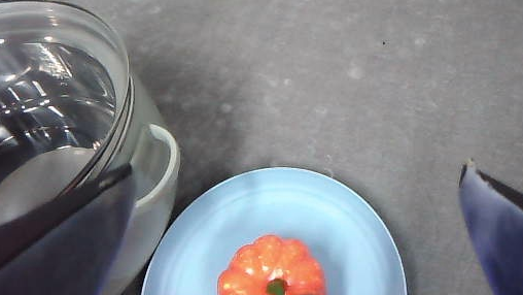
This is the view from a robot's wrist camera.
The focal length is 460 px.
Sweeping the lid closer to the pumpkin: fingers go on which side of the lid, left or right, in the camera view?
Left

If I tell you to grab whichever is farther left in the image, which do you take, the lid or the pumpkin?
The lid

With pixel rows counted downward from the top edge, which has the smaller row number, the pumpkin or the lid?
The lid

